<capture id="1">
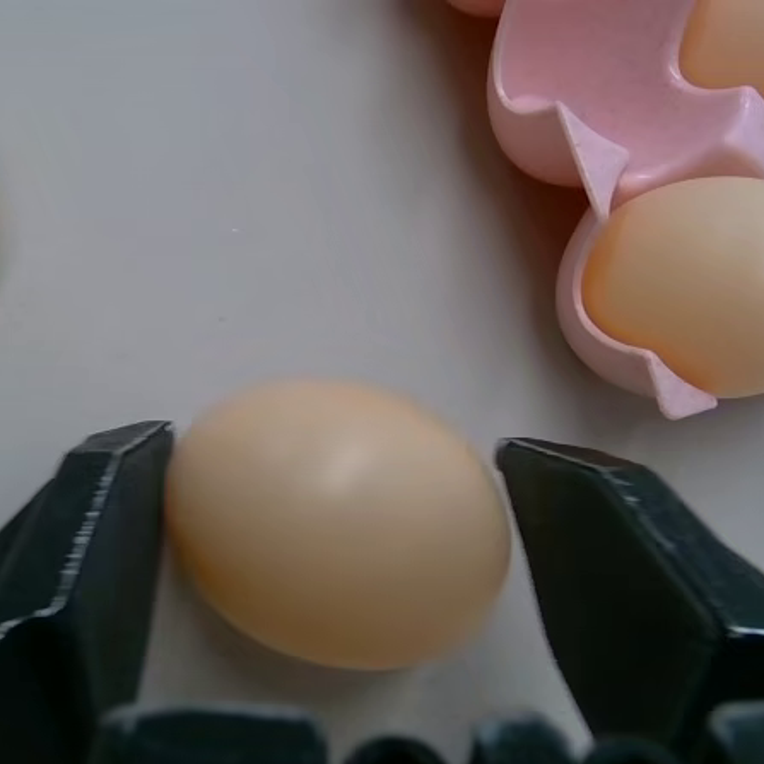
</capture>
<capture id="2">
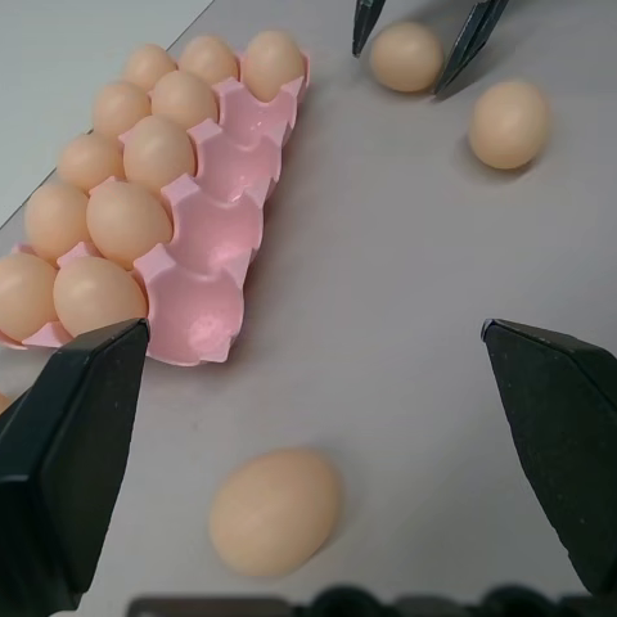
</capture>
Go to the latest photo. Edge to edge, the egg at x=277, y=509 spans 5 cm.
